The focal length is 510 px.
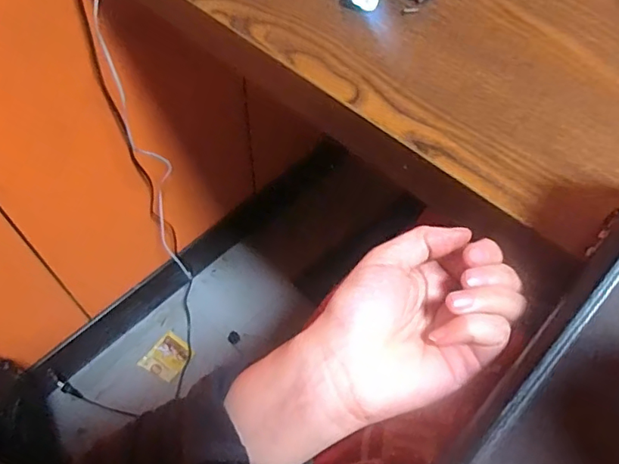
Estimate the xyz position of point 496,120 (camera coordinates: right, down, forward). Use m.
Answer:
(0.126, -0.075, 0.363)

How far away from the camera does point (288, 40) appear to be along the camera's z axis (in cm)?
40.5

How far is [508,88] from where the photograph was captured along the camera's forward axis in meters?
0.380

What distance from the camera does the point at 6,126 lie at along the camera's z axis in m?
0.627

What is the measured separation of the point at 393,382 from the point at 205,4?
0.333m

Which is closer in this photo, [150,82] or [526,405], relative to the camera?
[526,405]

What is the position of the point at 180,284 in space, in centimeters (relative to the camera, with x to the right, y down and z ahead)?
(-27.0, 11.0, 104.9)

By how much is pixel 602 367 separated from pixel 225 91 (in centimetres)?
73.3

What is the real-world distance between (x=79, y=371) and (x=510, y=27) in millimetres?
934

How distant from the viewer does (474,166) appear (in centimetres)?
34.0

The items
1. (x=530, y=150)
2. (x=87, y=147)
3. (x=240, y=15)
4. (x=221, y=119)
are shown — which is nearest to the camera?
(x=530, y=150)

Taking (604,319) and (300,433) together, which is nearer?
(604,319)

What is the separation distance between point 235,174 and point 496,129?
0.671 meters

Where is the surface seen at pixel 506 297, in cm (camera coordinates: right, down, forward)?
(8.8, 3.0, 23.8)

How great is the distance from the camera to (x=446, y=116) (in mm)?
364

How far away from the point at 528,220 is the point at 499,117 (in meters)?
0.084

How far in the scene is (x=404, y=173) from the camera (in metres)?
0.366

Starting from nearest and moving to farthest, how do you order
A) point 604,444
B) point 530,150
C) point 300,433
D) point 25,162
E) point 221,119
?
1. point 604,444
2. point 300,433
3. point 530,150
4. point 25,162
5. point 221,119

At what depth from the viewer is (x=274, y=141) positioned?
106.9 centimetres

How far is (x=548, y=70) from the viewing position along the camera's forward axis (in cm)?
38.9

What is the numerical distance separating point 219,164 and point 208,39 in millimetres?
232

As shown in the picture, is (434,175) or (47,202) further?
(47,202)

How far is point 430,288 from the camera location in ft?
0.872
